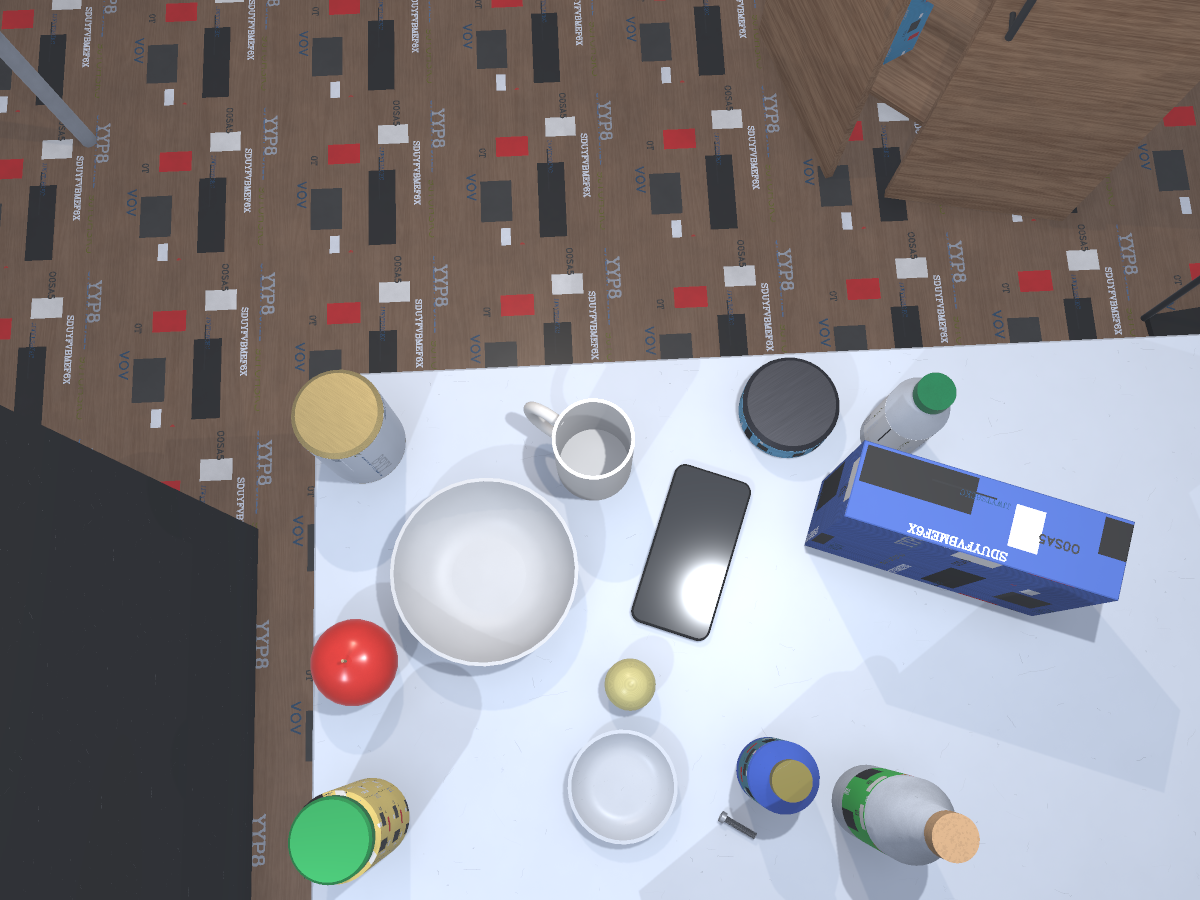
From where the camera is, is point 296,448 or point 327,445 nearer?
point 327,445

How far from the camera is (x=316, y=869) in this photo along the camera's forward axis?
2.491 ft

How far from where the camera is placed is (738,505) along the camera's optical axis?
3.130 feet

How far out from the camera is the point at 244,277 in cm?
197.3

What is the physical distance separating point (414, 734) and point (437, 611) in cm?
10.4

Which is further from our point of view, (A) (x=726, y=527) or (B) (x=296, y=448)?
(B) (x=296, y=448)

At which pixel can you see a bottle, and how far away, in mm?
(778,775), 801 mm

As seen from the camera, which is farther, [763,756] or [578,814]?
[578,814]

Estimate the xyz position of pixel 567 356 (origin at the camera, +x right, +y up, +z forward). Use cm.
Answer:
(-5.8, 16.6, 194.0)

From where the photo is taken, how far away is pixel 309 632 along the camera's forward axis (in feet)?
6.018

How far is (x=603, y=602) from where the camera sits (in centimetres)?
94.4

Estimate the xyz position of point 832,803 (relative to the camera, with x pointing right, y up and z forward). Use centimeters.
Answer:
(19.3, -29.4, 90.5)

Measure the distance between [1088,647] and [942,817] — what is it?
329 mm

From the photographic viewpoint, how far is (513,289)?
6.455 feet

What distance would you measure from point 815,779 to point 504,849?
0.265 m

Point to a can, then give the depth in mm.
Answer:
[348,426], 865 mm

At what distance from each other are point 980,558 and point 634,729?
320 millimetres

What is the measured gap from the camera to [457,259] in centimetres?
198.0

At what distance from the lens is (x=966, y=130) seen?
68.75 inches
